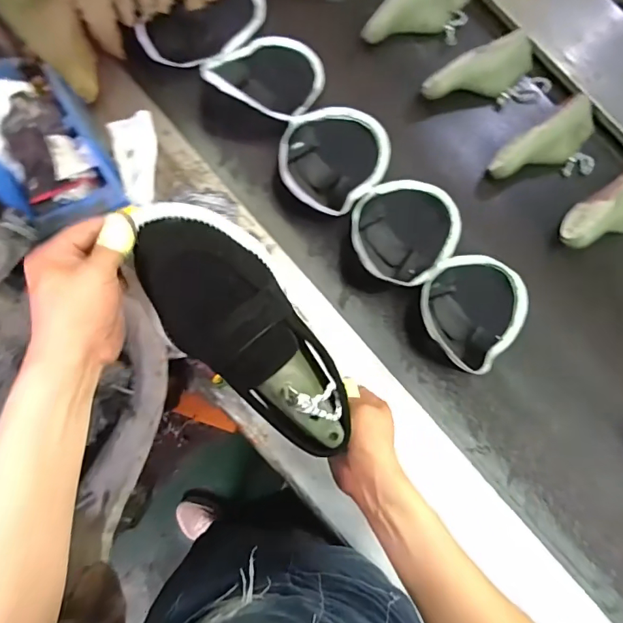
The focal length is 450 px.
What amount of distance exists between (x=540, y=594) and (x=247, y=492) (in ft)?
2.661

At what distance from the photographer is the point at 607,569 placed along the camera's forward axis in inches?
29.42

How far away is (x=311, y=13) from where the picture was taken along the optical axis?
2.964 feet

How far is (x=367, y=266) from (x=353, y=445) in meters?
0.374

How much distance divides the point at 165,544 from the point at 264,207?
1.007m

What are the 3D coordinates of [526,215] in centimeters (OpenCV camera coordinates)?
(41.5, -18.6, 87.2)

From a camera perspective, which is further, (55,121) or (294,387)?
(55,121)

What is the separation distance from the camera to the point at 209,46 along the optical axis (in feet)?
2.857

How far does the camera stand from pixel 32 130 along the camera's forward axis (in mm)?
638

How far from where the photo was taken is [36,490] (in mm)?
299

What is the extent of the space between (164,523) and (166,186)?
0.980m

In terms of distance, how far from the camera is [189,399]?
49.34 inches

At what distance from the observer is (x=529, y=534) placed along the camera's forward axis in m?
0.713

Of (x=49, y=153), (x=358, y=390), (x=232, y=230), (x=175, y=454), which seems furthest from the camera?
(x=175, y=454)

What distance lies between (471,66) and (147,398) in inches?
32.11

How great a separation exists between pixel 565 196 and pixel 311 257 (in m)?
0.524

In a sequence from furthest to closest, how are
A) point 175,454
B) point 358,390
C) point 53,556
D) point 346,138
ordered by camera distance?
1. point 175,454
2. point 346,138
3. point 358,390
4. point 53,556

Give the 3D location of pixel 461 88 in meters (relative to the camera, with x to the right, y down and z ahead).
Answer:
(0.286, -0.425, 0.859)

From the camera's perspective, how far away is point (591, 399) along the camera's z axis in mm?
798

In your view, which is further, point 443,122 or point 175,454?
point 175,454

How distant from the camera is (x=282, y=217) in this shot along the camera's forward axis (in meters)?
0.815

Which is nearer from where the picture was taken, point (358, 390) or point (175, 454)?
point (358, 390)

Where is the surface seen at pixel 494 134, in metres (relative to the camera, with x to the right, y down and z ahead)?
(0.365, -0.353, 0.897)
